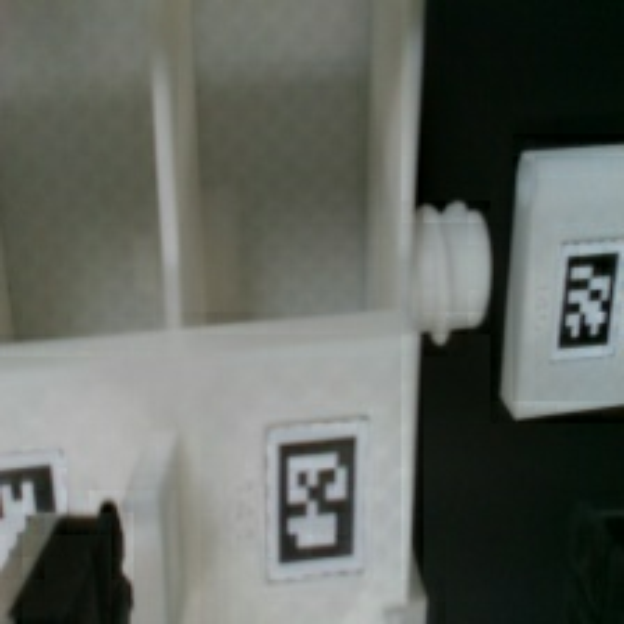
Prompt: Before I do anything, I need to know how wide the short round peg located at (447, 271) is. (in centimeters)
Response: 2.3 cm

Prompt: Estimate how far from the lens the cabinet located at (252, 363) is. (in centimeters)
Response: 11.9 cm

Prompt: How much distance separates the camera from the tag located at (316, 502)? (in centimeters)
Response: 12.7 cm

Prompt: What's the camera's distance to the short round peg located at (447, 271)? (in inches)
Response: 5.1 in

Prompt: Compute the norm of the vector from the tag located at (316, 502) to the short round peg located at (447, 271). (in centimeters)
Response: 5.4 cm

